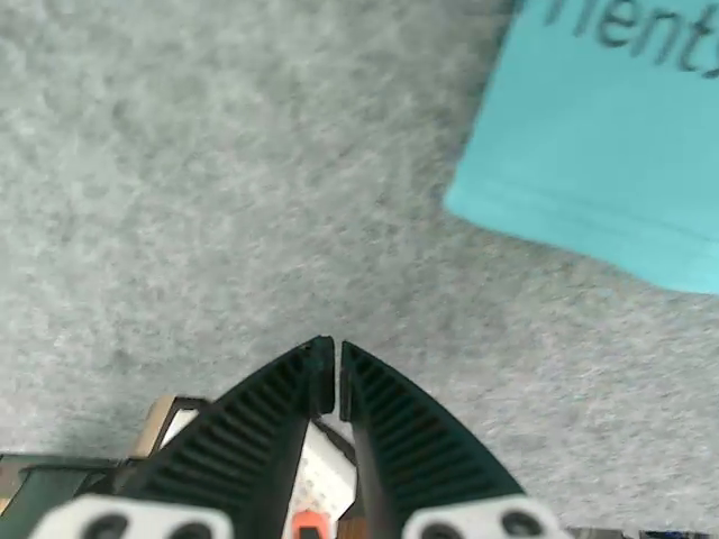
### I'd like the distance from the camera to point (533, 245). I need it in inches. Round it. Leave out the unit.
8

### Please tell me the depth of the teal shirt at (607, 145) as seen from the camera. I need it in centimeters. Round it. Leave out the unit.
16

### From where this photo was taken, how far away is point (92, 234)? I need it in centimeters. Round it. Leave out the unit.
21

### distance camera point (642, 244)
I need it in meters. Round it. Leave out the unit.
0.17

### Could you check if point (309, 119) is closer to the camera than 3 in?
Nope

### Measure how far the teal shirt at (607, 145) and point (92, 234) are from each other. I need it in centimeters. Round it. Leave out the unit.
20

